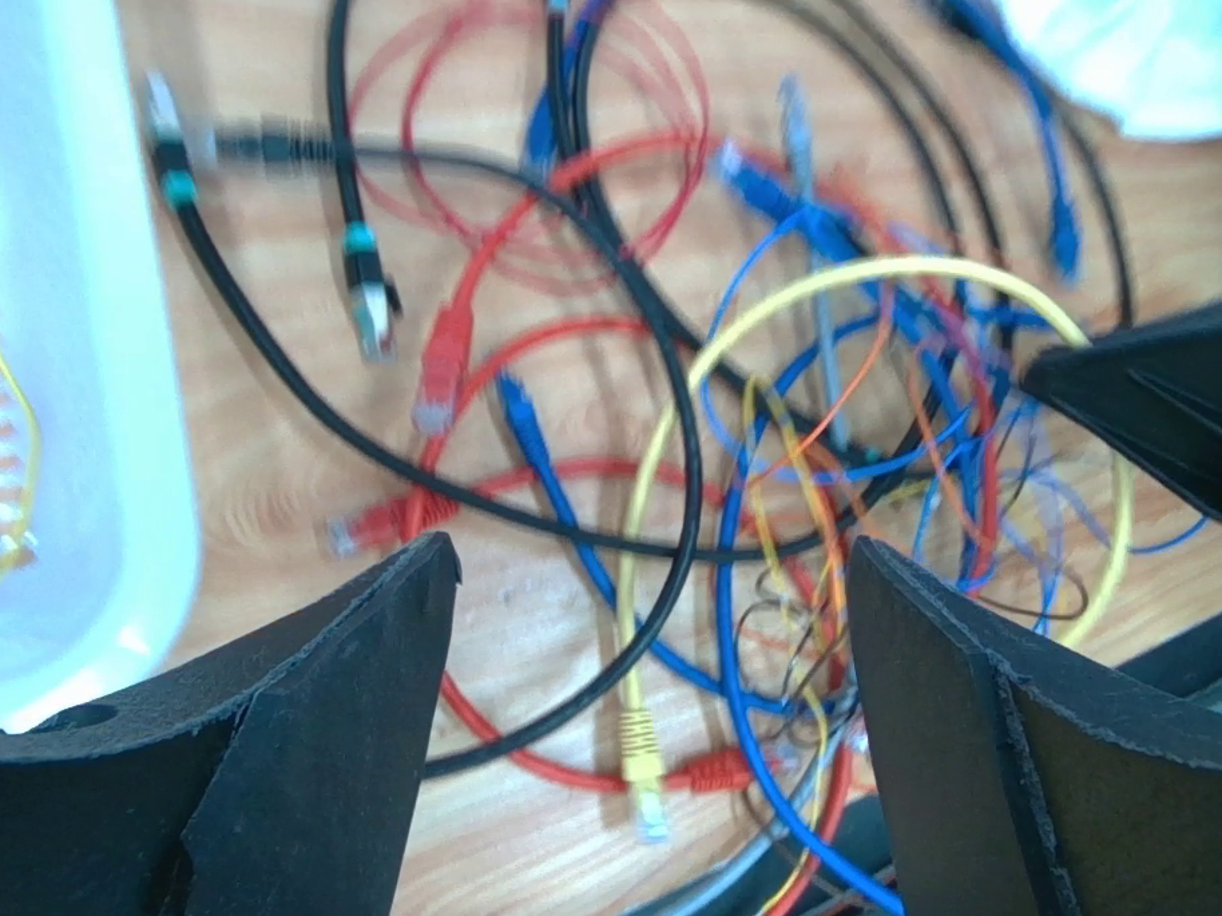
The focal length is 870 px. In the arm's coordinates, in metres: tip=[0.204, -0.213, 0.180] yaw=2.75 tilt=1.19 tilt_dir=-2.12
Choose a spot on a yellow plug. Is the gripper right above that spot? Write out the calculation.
Yellow plug: pixel (638, 749)
Going straight down, the gripper lands at: (466, 632)
Error right in the image ≈ 0.064 m
Error up in the image ≈ -0.038 m
Image right, in the arm's axes = (cos(yaw), sin(yaw)) = (cos(2.75), sin(2.75)) = (-0.924, 0.382)
Image up, in the arm's axes = (-sin(yaw), cos(yaw)) = (-0.382, -0.924)
Move = error right * image right + error up * image up = 0.064 * (-0.924, 0.382) + (-0.038) * (-0.382, -0.924) = (-0.045, 0.060) m
Target = tip + move = (0.204, -0.213) + (-0.045, 0.060) = (0.159, -0.153) m
Length of the move = sqrt((-0.045)^2 + 0.060^2) = 0.075 m
Lined up (within 0.02 m)? 0.075 >= 0.02, so no
